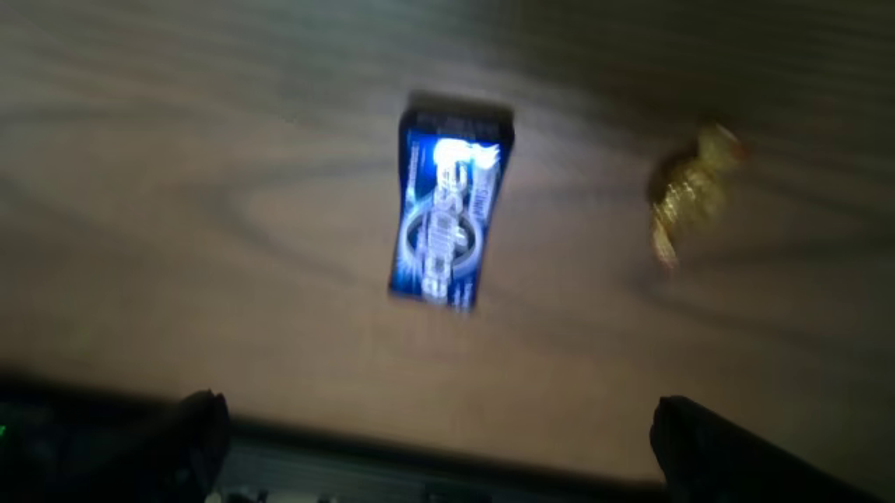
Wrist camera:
Which would be the incorrect pick if the instruction was 'take the one on the right in this view', the blue candy seen at <448, 210> or the gold candy seen at <694, 194>?
the blue candy
If the blue candy seen at <448, 210> and the gold candy seen at <694, 194> are sorted by x with reverse=False, which ends up last, the gold candy seen at <694, 194> or the blue candy seen at <448, 210>?
the gold candy
